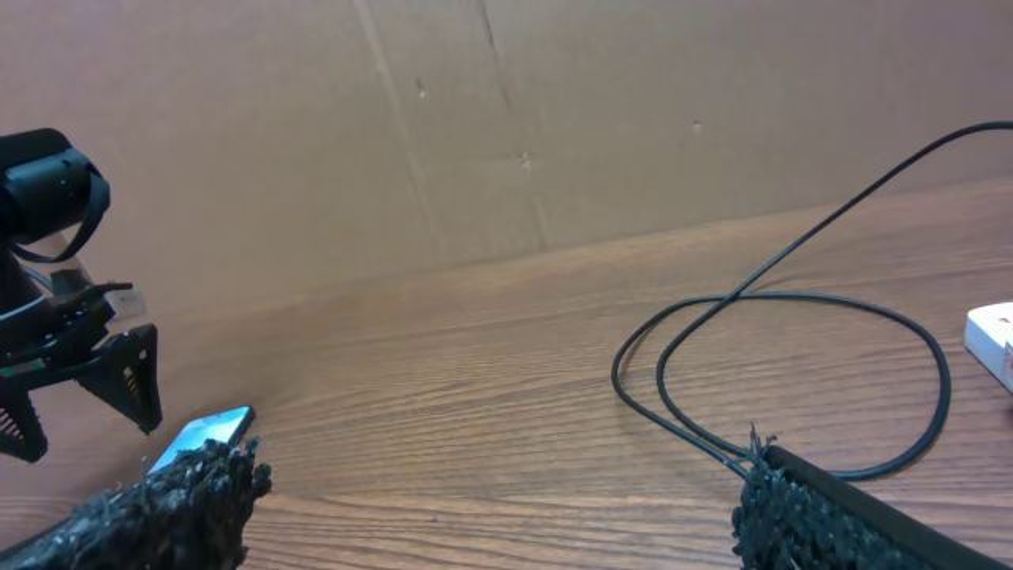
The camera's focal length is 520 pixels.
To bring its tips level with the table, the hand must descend 18.3 centimeters.
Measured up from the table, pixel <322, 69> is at 27.5 centimeters.
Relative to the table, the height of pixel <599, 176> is 7.7 centimeters.
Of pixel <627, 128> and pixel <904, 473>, pixel <904, 473> is lower.
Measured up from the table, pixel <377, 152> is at 16.7 centimeters.
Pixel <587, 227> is 1.8 centimeters above the table.
